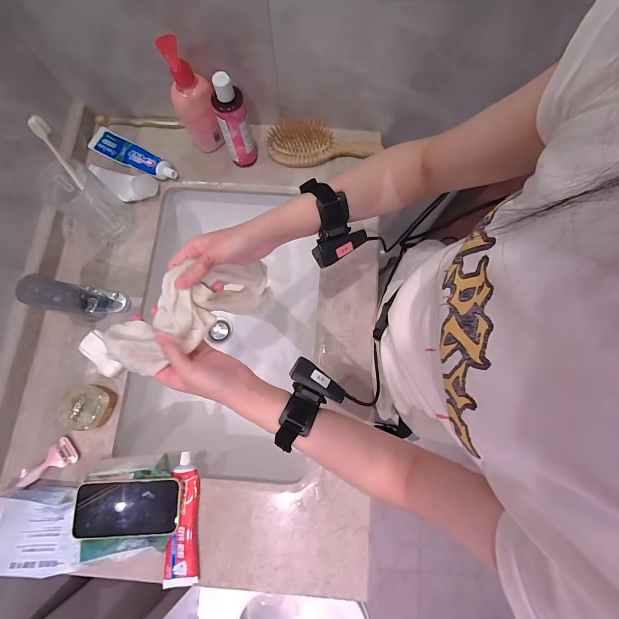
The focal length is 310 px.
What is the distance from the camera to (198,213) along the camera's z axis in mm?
663

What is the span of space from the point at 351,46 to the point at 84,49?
42.8 cm

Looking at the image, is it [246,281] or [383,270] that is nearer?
[246,281]

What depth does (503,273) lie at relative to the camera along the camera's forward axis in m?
0.206

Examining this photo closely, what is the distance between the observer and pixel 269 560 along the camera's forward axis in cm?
45.3

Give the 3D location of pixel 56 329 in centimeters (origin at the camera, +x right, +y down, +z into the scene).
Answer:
(-44.1, 3.4, 53.4)

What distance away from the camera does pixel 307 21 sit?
426 mm

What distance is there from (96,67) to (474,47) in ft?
2.016

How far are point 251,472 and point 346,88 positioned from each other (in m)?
0.683

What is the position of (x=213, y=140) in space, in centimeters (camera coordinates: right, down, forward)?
(-18.5, -32.4, 58.8)

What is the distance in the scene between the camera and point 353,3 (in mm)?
397

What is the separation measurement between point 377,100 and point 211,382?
55.2 centimetres

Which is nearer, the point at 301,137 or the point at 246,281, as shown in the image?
the point at 246,281

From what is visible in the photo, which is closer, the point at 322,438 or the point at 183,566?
the point at 322,438

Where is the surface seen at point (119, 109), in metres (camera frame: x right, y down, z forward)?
(-0.385, -0.407, 0.621)

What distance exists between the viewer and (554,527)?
0.162m

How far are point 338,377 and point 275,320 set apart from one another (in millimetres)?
231

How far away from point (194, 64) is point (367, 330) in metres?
0.523

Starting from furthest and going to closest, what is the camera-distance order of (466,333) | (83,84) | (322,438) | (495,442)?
1. (83,84)
2. (322,438)
3. (466,333)
4. (495,442)

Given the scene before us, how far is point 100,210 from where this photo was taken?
51.3 centimetres

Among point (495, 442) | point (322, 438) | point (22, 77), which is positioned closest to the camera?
point (495, 442)

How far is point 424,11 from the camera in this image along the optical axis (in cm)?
41.3

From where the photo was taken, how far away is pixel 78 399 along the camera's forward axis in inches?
18.46
